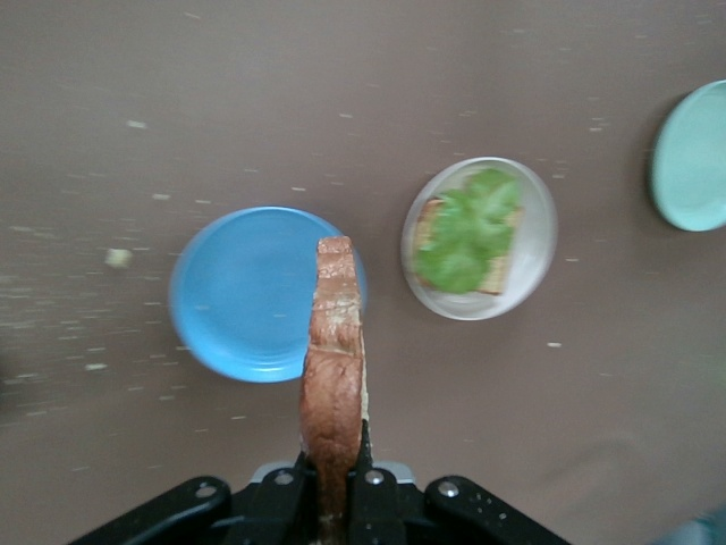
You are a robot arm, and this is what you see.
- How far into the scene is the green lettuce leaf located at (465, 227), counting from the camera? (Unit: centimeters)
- Somewhere near 49.6 cm.
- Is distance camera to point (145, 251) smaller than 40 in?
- Yes
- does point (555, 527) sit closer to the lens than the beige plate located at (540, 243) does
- No
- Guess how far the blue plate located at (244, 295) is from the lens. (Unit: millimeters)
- Depth: 480 mm.
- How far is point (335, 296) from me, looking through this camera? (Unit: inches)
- Estimated at 6.5 in.
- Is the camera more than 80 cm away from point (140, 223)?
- No
